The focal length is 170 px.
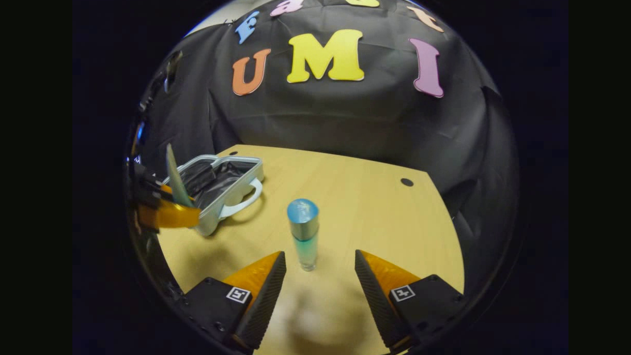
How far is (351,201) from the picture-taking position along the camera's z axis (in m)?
0.432

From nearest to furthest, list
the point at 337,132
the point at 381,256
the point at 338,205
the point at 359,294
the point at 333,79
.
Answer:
1. the point at 359,294
2. the point at 381,256
3. the point at 338,205
4. the point at 333,79
5. the point at 337,132

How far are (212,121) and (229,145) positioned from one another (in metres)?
0.256

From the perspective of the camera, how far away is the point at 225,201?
33.4 centimetres

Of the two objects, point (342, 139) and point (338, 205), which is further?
point (342, 139)

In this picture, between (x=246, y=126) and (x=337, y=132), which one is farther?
(x=246, y=126)

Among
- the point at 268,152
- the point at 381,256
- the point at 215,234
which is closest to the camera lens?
the point at 381,256

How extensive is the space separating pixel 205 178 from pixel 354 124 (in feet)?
2.026

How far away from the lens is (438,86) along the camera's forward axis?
1.240 ft

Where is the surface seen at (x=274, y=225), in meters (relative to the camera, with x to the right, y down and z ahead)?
(-0.099, 0.129, 0.355)

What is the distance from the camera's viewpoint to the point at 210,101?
0.855m

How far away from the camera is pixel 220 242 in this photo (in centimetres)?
29.1

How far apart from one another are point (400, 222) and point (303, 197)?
0.277 meters

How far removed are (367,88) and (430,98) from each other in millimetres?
263

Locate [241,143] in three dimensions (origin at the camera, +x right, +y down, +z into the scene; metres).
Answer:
(-0.491, -0.256, 0.958)

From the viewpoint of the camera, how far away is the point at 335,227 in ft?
1.151

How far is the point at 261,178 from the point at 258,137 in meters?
0.483

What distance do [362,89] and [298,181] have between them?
46.9 centimetres

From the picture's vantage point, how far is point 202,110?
0.823 metres

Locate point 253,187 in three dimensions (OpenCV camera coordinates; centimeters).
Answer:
(-18.3, 3.4, 44.6)

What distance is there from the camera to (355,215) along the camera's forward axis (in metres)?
0.381

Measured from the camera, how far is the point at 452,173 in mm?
538

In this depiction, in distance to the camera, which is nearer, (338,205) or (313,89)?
(338,205)
